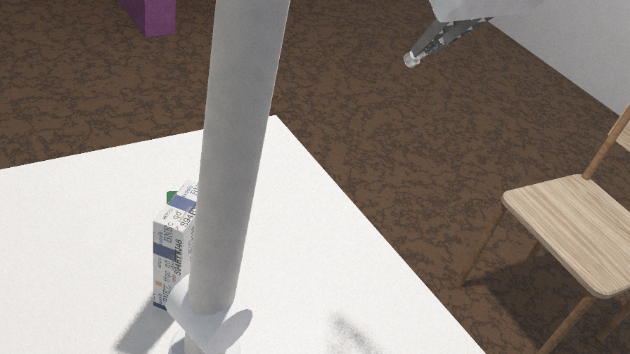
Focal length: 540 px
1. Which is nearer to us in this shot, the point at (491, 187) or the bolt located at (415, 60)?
the bolt located at (415, 60)
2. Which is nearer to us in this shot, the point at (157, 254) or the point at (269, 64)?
the point at (269, 64)
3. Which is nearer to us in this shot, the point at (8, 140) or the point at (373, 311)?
the point at (373, 311)
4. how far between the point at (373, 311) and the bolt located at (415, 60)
0.38 m
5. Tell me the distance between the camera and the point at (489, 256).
2.18 m
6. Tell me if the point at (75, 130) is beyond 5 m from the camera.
no
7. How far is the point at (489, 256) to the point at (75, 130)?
1.81 m
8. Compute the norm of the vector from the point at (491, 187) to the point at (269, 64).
2.31 m
